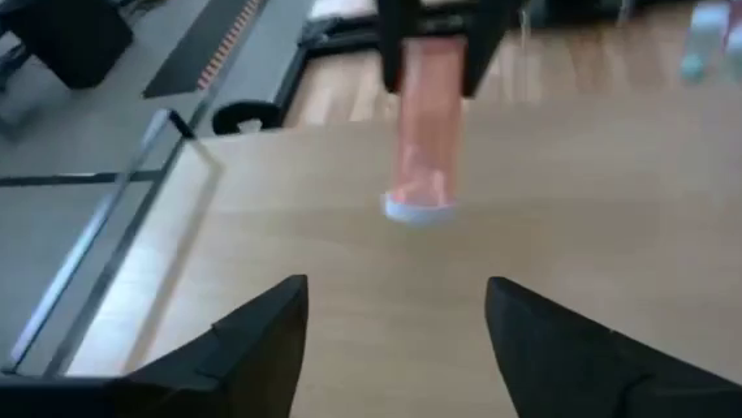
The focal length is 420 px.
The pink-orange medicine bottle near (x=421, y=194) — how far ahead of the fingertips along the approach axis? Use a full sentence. The forward distance from the fingertips along the gripper's axis to the pink-orange medicine bottle near (x=421, y=194) is 0.045 m.
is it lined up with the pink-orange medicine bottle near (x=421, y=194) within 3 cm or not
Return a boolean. True
